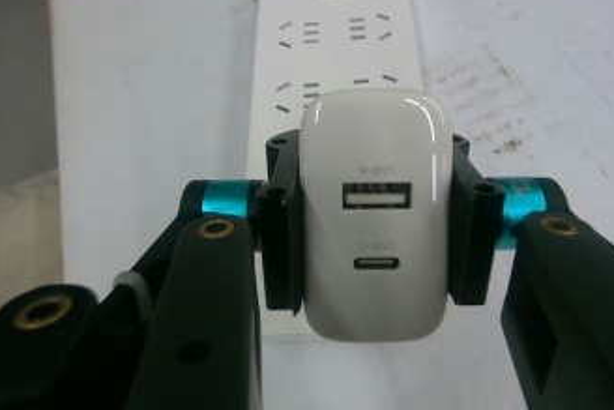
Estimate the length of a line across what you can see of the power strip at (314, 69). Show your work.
Actual span ≈ 8.5 cm
Edge pixels: (255, 69), (420, 69)
Span in the image = 420 − 255 = 165 px
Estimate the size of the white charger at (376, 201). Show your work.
Actual span ≈ 5.9 cm
Edge pixels: (376, 90), (376, 339)
Span in the image = 339 − 90 = 249 px
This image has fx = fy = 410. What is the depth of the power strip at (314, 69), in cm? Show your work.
Depth = focal length × actual span ÷ span in the image = 410 × 8.5 ÷ 165 = 21.1 cm
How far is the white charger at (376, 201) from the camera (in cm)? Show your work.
Depth = focal length × actual span ÷ span in the image = 410 × 5.9 ÷ 249 = 9.7 cm
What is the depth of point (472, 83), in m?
0.23
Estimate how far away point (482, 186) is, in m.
0.09
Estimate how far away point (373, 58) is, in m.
0.21
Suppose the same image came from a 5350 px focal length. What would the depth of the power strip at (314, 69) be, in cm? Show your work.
Depth = focal length × actual span ÷ span in the image = 5350 × 8.5 ÷ 165 = 275.6 cm
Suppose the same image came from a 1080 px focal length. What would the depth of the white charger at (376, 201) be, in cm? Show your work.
Depth = focal length × actual span ÷ span in the image = 1080 × 5.9 ÷ 249 = 25.6 cm
